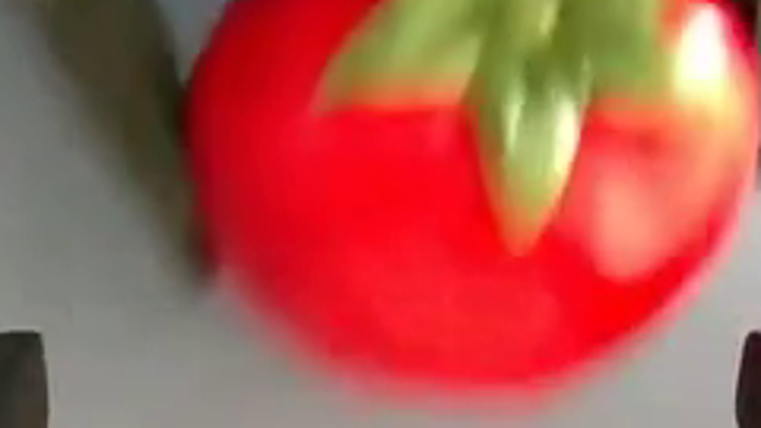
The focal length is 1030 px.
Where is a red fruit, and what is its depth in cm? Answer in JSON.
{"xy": [477, 93], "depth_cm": 10.3}
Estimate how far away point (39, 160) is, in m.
0.160
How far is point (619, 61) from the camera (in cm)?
10.2
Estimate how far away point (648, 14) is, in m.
0.102
